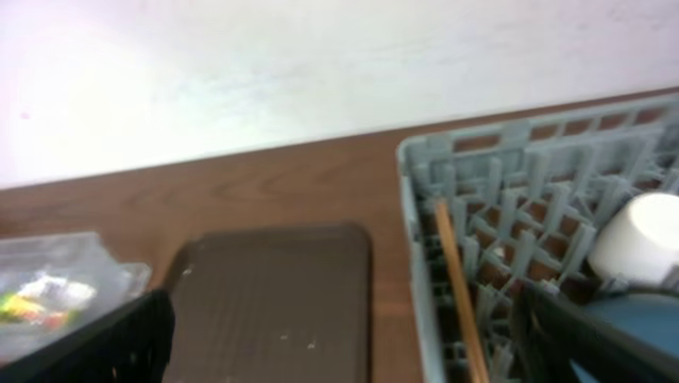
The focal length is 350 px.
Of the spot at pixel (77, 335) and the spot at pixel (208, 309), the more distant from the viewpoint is the spot at pixel (208, 309).
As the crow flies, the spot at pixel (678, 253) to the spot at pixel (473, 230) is 193 millimetres.
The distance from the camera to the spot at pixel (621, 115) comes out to 426 millimetres.
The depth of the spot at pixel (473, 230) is 447 millimetres.
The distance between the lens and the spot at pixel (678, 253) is 287 millimetres.
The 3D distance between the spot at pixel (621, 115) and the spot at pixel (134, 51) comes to 709 millimetres.
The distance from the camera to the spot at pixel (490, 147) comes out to 461 millimetres.
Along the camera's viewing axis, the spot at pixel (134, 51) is 554 millimetres out.
